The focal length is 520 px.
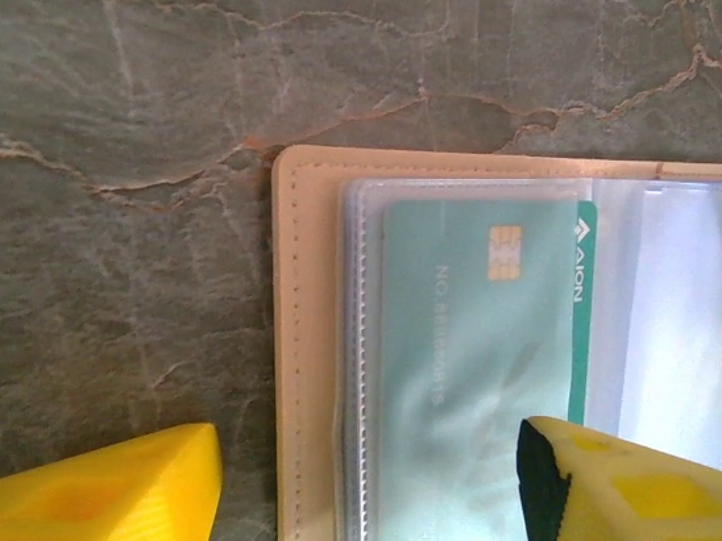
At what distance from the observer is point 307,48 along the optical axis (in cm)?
9.1

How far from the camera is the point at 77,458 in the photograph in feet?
0.25

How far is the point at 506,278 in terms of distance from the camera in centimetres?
10.6

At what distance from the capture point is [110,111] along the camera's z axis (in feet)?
0.26

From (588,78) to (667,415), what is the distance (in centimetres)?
9.7

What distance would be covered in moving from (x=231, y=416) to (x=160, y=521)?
26 millimetres

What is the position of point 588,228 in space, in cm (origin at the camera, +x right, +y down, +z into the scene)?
(5.1, -0.9, 11.5)

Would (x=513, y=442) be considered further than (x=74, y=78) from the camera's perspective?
Yes

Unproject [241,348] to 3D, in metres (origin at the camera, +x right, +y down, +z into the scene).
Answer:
(-0.022, 0.014, 0.095)

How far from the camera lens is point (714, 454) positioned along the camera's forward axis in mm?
162

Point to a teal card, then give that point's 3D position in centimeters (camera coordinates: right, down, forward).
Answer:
(473,370), at (2.3, 2.0, 10.6)

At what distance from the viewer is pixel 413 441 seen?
0.10 meters

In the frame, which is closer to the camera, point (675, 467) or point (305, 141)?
point (675, 467)

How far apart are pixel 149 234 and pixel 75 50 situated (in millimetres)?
30

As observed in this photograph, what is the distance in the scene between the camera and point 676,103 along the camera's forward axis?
0.448 ft

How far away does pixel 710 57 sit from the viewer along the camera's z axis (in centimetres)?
14.0

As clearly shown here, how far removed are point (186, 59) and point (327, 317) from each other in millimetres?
51
